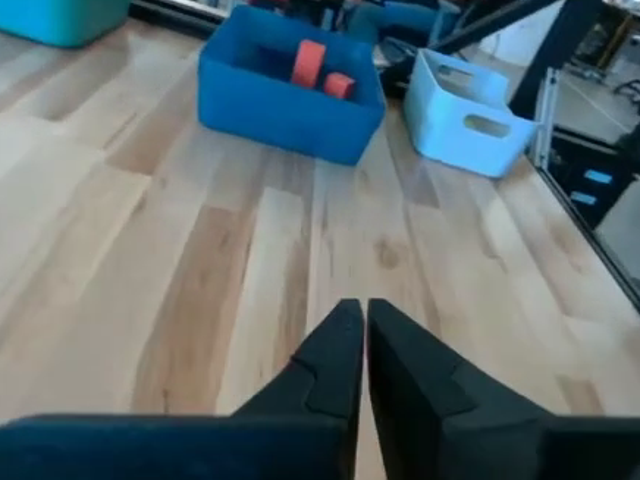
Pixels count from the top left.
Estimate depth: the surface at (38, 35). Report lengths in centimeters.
50.0 cm.
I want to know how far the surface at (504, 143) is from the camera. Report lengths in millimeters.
549 mm.
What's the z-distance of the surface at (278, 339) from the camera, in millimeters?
285 mm.
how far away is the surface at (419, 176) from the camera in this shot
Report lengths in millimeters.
524 mm.
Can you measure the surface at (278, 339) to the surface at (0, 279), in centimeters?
15.7 cm.
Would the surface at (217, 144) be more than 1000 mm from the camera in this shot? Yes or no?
No.
